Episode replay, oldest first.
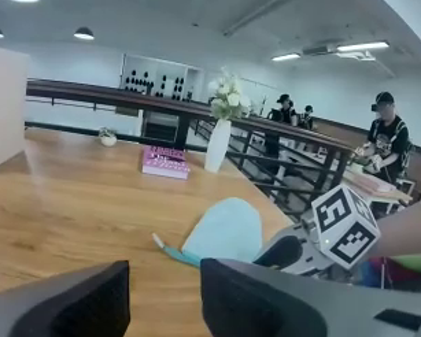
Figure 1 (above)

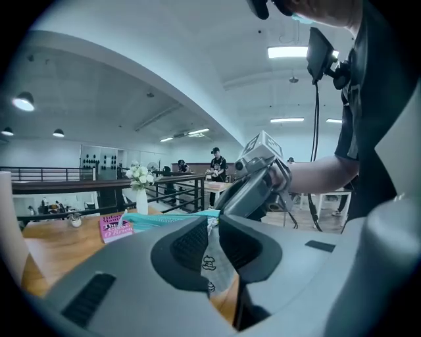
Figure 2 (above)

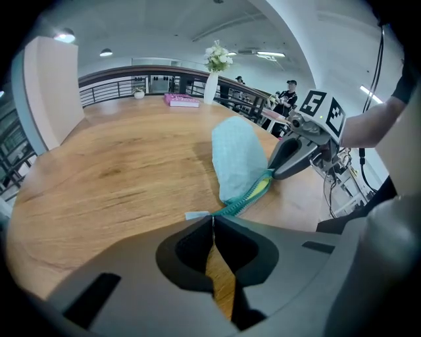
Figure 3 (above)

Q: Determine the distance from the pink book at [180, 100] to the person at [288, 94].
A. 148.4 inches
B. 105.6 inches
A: B.
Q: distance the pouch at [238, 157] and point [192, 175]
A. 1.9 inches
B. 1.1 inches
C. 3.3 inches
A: C.
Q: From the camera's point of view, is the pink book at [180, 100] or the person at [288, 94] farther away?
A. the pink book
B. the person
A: B.
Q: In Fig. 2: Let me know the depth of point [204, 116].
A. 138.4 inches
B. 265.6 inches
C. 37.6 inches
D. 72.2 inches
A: D.
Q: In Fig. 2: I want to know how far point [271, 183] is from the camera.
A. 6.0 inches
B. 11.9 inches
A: A.
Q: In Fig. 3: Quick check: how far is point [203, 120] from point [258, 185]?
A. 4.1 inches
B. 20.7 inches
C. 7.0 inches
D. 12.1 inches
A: D.
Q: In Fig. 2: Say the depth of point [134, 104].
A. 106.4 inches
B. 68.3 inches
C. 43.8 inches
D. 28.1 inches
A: A.
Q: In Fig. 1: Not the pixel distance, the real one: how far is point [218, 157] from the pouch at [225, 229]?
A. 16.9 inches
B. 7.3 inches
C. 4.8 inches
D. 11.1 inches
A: A.
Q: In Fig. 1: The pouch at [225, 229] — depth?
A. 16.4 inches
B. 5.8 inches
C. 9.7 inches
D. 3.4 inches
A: A.
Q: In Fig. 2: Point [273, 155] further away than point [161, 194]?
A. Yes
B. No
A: B.
